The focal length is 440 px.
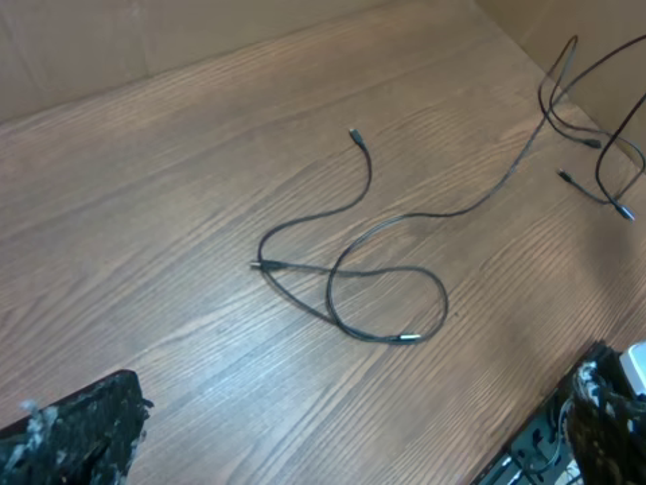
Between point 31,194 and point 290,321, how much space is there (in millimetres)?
370

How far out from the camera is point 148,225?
0.604 meters

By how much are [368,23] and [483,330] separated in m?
0.638

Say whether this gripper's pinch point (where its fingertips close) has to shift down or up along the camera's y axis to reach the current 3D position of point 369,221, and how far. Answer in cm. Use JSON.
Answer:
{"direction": "up", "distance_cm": 6.6}

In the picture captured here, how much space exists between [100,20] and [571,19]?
2.753 feet

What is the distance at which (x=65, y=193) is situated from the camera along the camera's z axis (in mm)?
603

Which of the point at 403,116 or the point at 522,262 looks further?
the point at 403,116

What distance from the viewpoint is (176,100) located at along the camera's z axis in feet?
2.298

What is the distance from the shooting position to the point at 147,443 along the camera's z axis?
49.5 cm

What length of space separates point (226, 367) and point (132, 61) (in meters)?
0.470

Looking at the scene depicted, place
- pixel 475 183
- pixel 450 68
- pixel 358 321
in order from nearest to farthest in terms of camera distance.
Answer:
pixel 358 321 < pixel 475 183 < pixel 450 68

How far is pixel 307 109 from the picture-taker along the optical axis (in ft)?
2.439

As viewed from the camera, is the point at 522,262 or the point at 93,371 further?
the point at 522,262

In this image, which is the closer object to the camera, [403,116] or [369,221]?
[369,221]

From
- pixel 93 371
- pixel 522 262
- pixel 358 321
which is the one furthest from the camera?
pixel 522 262

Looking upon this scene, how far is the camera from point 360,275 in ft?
2.063

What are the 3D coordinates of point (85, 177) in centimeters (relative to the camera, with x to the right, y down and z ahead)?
(-31.9, -8.8, 61.8)

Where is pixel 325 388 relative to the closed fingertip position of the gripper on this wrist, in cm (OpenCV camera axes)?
(-0.4, 15.0, 45.8)

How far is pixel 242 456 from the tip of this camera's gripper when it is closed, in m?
0.470

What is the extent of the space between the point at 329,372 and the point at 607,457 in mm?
502

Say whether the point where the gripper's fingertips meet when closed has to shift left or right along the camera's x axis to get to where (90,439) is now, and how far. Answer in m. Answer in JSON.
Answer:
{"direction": "left", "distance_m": 0.049}

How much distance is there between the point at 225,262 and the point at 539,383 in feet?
1.566

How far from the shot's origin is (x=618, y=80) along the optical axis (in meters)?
0.812

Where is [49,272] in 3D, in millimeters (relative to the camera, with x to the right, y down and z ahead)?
(-328, 37, 555)

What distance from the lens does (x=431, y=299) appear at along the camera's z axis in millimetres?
633

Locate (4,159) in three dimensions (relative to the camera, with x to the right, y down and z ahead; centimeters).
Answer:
(-41.5, -10.9, 60.8)

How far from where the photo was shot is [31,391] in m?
0.498
